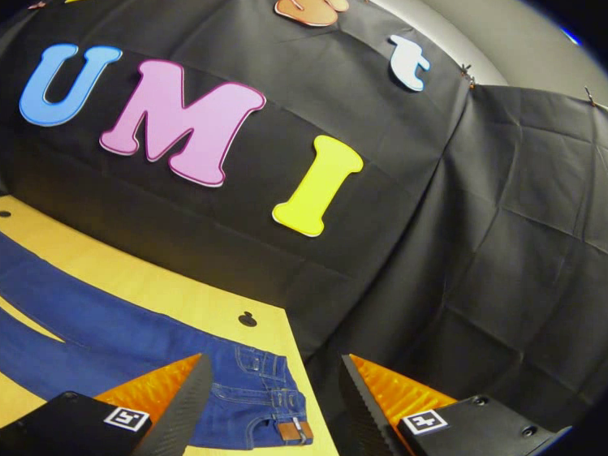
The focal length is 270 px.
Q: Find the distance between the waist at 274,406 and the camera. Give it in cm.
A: 35.5 cm
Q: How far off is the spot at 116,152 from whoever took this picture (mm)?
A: 524 mm
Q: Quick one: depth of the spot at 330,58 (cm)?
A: 63.1 cm
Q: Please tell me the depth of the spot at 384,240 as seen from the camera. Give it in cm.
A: 89.4 cm
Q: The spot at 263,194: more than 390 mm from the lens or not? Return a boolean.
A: True
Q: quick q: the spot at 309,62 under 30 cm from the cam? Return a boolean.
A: False
